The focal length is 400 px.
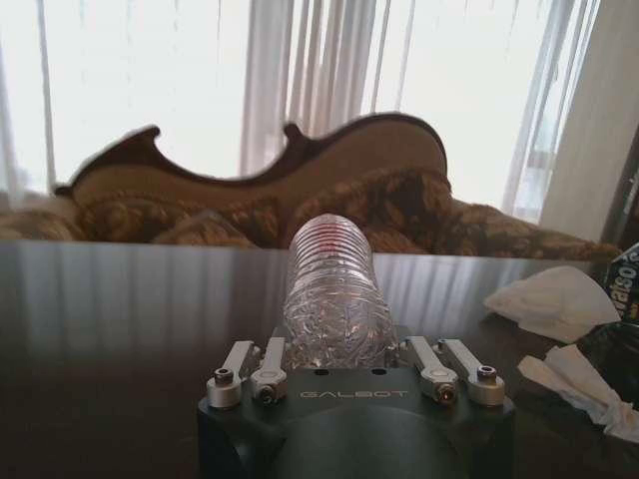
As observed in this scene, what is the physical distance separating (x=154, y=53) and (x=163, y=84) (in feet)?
0.48

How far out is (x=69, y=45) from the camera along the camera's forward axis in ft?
6.07

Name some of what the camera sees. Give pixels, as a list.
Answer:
- clear plastic bottle (334, 284)

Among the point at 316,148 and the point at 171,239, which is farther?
the point at 316,148

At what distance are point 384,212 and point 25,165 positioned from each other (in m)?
1.78

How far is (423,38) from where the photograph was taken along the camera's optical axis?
2.34m

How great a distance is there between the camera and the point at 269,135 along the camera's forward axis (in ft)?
7.37

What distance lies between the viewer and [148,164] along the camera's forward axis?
1.55 m

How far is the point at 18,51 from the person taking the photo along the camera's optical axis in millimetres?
1809

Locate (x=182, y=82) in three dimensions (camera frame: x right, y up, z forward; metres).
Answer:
(-0.716, 0.840, 2.032)

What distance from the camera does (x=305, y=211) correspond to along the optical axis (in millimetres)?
1541

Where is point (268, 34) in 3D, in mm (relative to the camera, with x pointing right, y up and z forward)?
(-278, 1120, 2090)

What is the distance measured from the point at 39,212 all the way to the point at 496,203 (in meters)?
2.67

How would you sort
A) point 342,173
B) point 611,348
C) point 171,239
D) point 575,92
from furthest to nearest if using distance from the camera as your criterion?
point 575,92
point 342,173
point 171,239
point 611,348

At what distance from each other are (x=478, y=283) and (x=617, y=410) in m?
0.26

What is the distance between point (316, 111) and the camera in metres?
2.28

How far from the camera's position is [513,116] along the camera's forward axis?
266.1 cm
